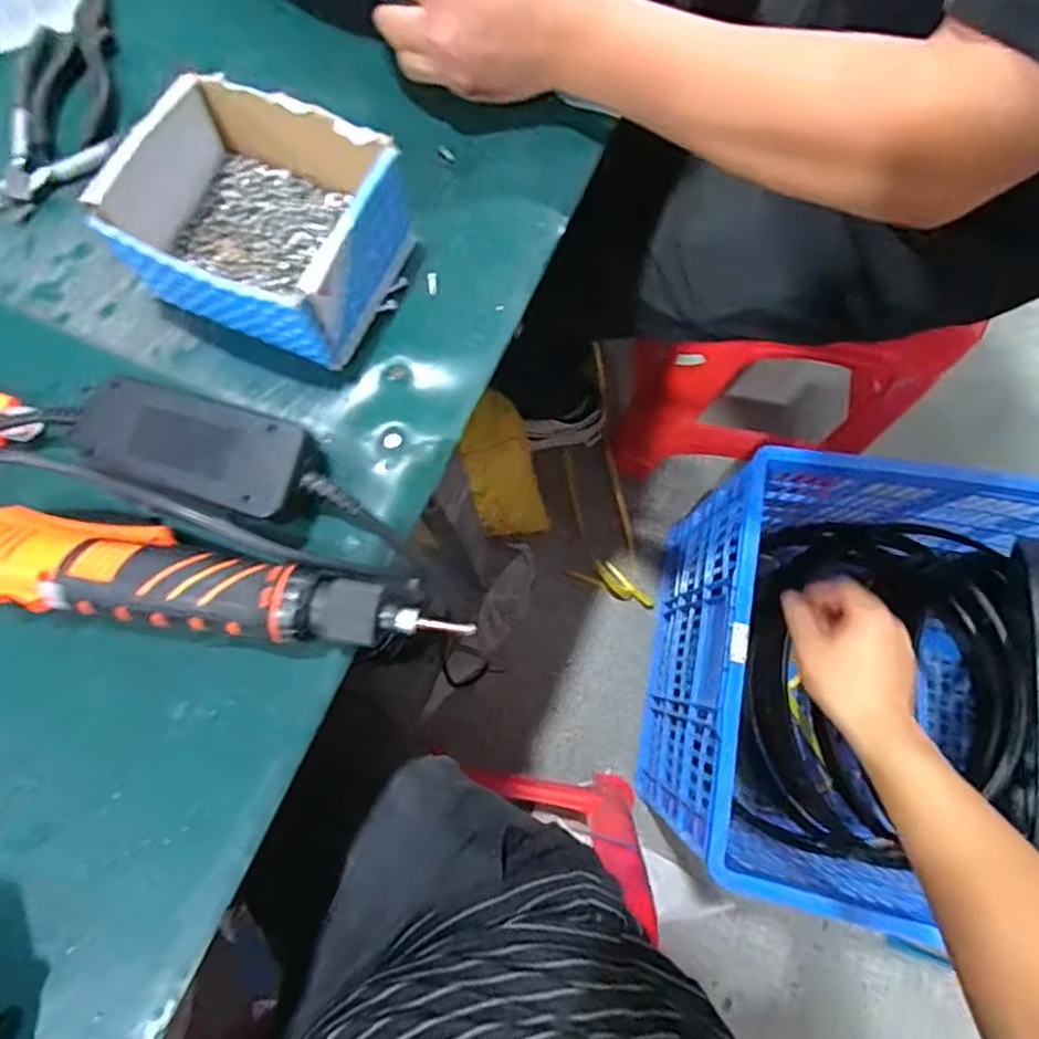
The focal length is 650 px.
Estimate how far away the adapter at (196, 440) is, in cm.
35.2
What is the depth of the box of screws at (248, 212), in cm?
36.8
